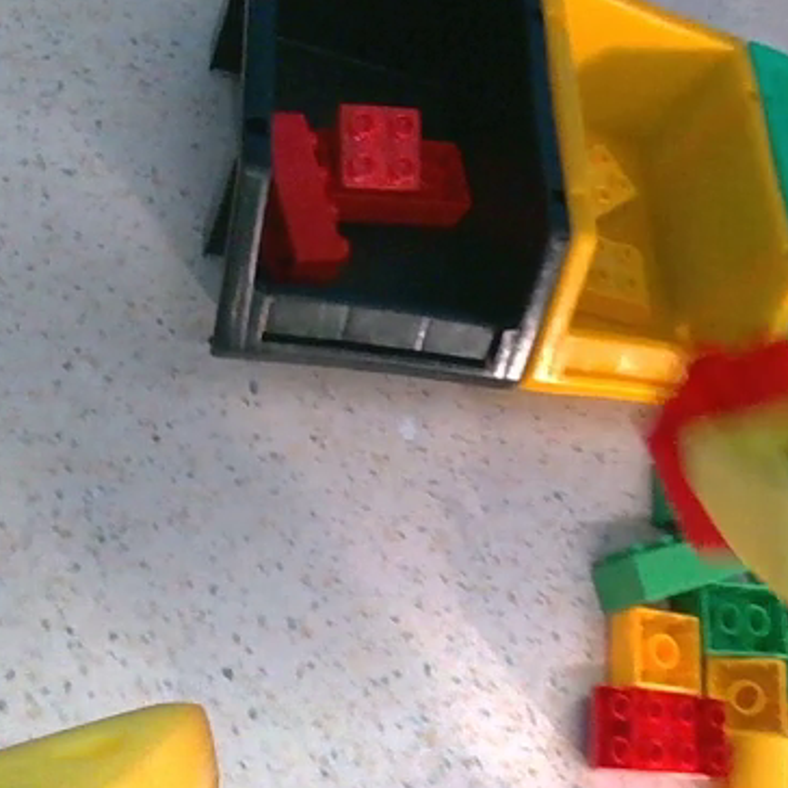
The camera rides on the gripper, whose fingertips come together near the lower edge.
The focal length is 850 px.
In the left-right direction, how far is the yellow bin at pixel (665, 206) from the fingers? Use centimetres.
8.4 cm right
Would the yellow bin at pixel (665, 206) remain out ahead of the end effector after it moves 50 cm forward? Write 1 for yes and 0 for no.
0
